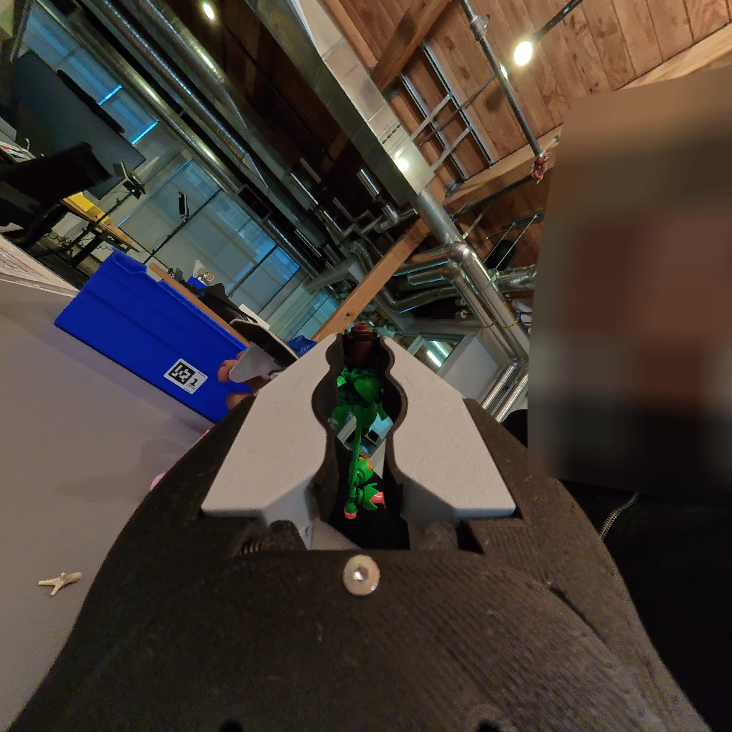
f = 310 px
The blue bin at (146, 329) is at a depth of 362 millimetres.
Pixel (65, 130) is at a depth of 4376 millimetres.
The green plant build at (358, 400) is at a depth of 137 millimetres.
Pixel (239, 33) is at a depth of 3495 millimetres.
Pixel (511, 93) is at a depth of 1845 millimetres.
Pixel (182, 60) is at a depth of 3806 millimetres.
